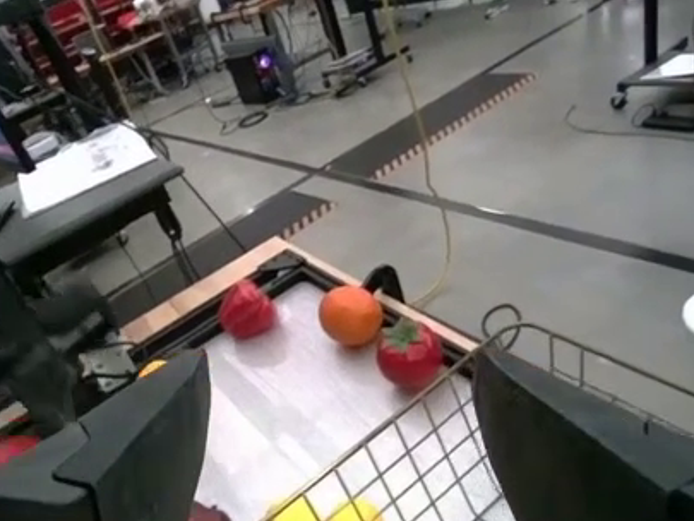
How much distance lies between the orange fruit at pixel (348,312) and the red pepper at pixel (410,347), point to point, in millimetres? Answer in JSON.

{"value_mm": 109}

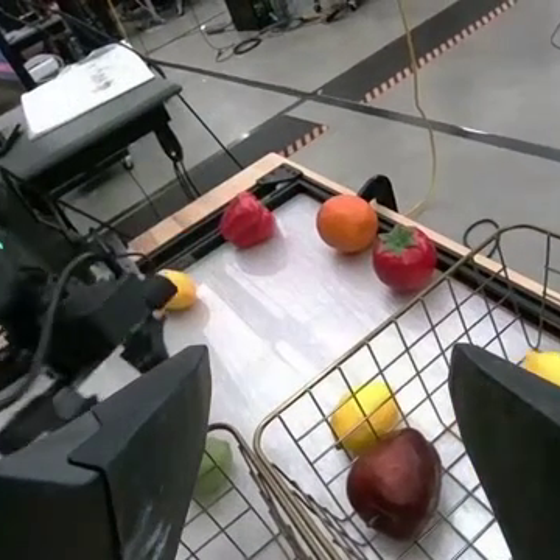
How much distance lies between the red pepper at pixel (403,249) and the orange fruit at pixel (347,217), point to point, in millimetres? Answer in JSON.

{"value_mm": 107}

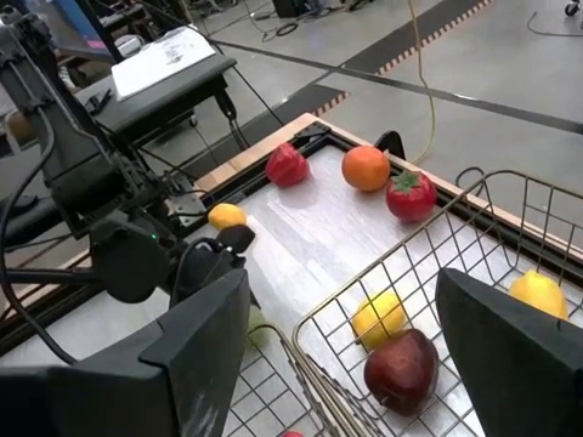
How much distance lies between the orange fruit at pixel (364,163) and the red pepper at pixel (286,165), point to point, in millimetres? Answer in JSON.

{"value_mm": 175}

